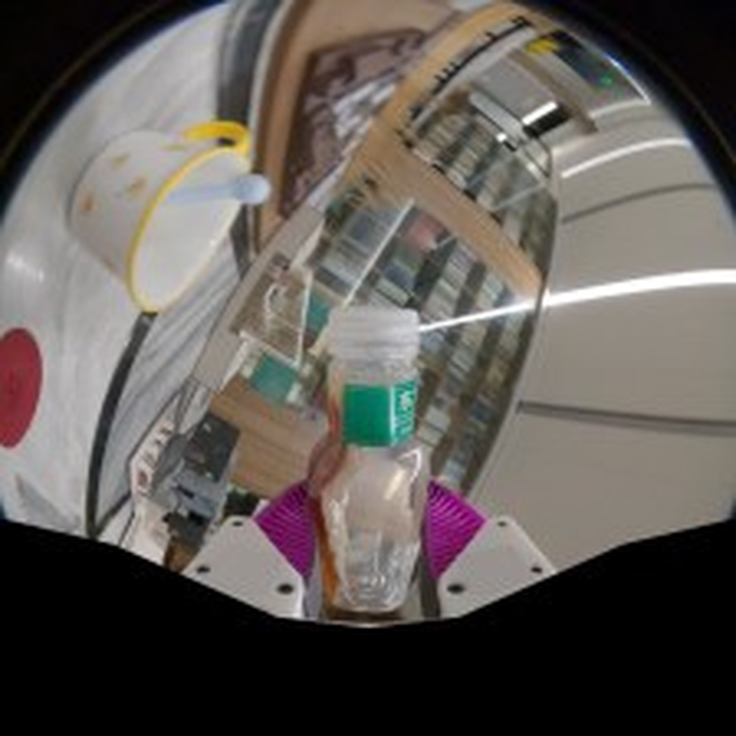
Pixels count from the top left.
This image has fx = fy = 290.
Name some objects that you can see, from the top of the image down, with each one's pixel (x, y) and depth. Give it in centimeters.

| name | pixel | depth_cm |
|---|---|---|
| light blue spoon | [251, 188] | 13.2 |
| bookshelf | [379, 248] | 241.1 |

